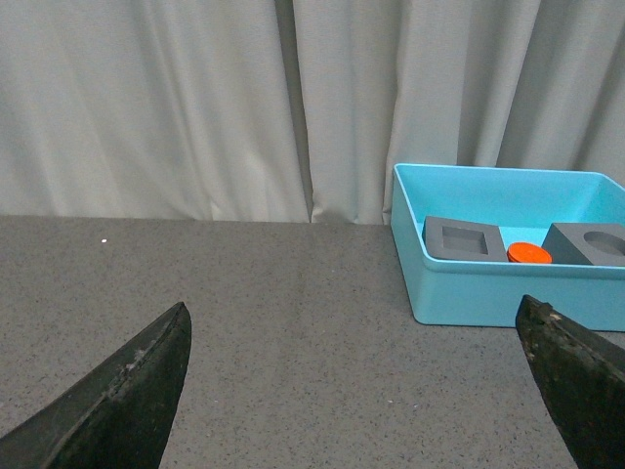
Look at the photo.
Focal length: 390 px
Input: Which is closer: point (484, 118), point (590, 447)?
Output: point (590, 447)
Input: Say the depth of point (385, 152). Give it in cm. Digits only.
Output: 59.4
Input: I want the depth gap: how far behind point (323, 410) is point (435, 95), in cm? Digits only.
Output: 15.5
